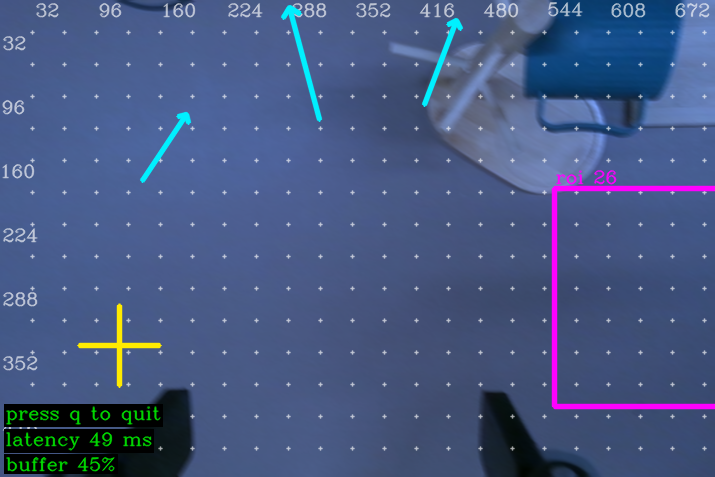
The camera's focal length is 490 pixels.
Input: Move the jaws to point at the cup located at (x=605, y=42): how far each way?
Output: right by 17.8 cm, then up by 18.1 cm
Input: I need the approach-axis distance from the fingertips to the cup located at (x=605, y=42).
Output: roughly 19.5 cm
